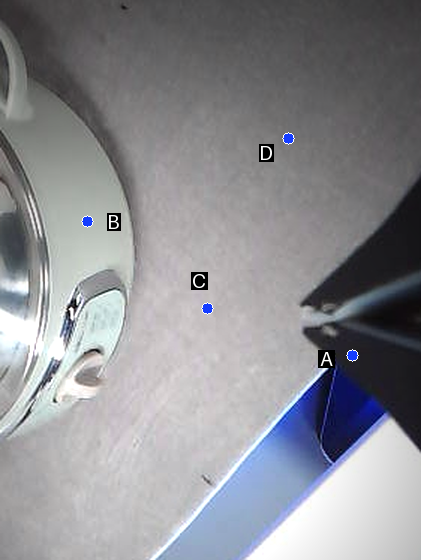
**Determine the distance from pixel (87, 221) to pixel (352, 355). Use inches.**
11.8 inches

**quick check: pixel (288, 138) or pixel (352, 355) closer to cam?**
pixel (352, 355)

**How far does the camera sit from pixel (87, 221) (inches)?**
15.2 inches

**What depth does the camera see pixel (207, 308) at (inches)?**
18.5 inches

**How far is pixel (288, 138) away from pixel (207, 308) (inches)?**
4.9 inches

